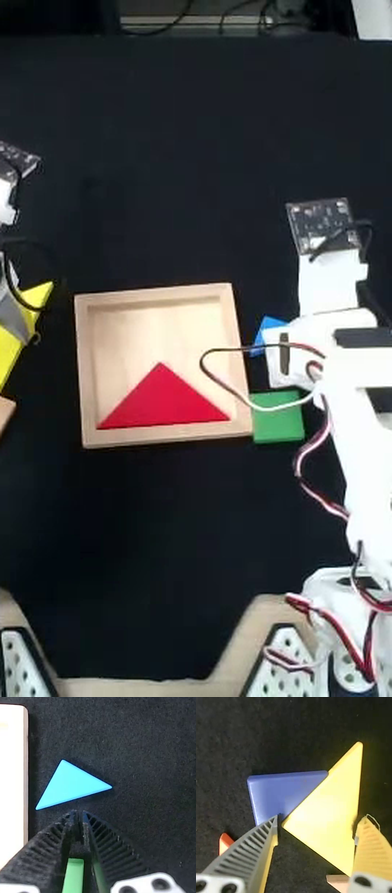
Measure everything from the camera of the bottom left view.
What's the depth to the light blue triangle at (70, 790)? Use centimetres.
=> 12.6
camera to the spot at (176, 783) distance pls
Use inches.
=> 5.3
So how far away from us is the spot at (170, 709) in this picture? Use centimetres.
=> 13.0
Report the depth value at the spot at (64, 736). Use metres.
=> 0.132
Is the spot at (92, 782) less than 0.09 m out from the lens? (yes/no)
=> No
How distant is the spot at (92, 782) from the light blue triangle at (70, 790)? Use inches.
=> 0.5
